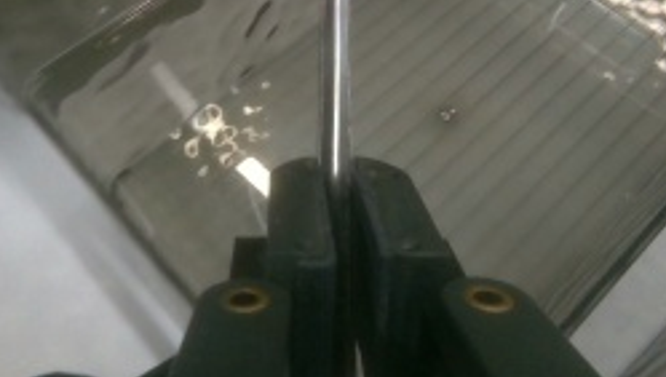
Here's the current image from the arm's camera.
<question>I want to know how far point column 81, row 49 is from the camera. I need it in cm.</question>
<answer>roughly 17.1 cm</answer>
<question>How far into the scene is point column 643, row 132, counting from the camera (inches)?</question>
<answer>roughly 10.0 in</answer>
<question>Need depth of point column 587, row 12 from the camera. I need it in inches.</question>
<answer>roughly 11.0 in</answer>
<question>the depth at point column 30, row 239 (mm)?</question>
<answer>roughly 225 mm</answer>
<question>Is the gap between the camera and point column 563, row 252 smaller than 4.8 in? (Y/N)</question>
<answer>N</answer>
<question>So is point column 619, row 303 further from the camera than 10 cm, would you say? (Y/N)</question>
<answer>Y</answer>
